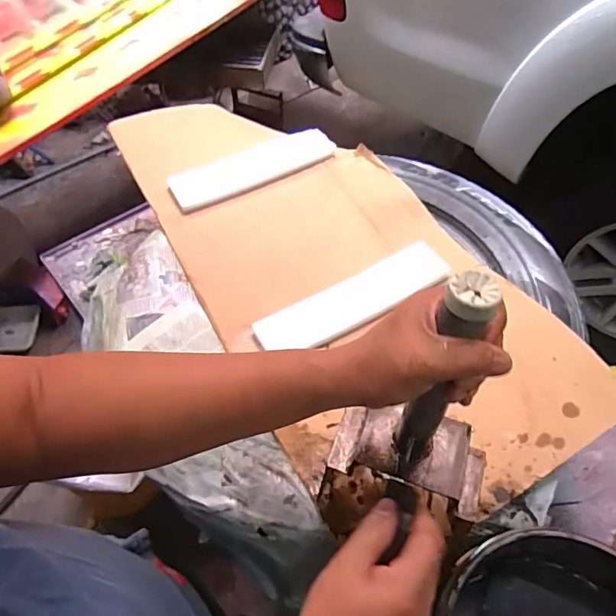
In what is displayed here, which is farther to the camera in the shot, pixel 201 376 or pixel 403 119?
pixel 403 119

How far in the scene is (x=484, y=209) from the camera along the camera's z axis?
0.78 metres

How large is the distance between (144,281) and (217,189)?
8.00 inches

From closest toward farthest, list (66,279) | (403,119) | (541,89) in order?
(66,279) → (541,89) → (403,119)

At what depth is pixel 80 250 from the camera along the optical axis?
1098 millimetres

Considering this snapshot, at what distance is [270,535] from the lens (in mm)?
524

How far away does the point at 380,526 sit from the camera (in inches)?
14.53

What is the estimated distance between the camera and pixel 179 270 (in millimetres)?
744

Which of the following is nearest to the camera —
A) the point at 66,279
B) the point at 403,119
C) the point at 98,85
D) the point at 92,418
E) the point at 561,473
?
the point at 92,418

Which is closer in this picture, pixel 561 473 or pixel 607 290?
pixel 561 473

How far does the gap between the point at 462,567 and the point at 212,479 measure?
10.73 inches

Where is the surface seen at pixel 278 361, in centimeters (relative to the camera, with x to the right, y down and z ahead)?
(-2.2, 4.1, 37.1)

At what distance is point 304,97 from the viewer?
272.9cm

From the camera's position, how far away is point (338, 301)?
72.7cm

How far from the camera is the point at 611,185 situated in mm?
1292

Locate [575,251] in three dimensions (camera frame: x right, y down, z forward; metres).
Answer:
(0.761, -0.162, 1.404)

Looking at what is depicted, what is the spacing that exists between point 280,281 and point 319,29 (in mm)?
1069

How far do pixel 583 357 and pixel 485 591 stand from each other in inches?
11.50

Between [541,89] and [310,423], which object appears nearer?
[310,423]

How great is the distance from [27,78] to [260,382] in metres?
1.45

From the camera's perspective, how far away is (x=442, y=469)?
0.43 metres

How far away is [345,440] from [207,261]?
394 millimetres

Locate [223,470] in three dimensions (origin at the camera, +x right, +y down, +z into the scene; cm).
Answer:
(-9.5, 18.2, 55.2)
